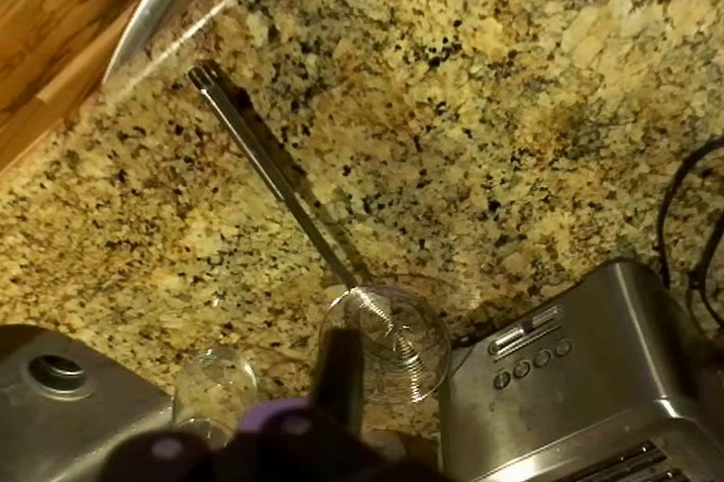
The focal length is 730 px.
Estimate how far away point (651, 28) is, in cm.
58.1
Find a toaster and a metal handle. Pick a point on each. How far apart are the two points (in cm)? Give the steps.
Toaster: at (586, 419), depth ≈ 63.3 cm
Metal handle: at (204, 74), depth ≈ 59.1 cm
Difference across the image ≈ 43.1 cm
Depth difference = 63.3 - 59.1 = 4.2 cm
Total distance = √(difference across the image² + depth difference²) = √(43.1² + 4.2²) = 43.3 cm
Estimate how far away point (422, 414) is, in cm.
89.8
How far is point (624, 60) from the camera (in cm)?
59.9
